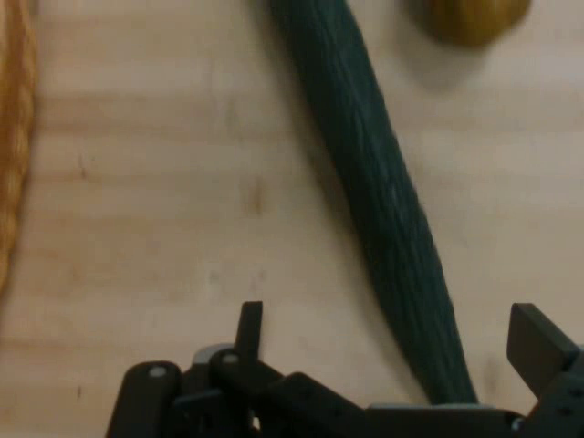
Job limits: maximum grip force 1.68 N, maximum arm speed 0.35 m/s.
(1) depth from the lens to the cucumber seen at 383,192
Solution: Approximately 10.5in
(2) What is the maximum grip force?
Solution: 1.68 N
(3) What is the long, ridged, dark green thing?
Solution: It looks like a cucumber.
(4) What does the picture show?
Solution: A long dark green cucumber lies on a light wooden surface between black gripper fingers, with a woven edge at the left and a yellowish-brown rounded object at the top right.
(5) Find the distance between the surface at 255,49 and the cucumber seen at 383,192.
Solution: Approximately 4.7in
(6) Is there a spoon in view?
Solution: No, there isn't.
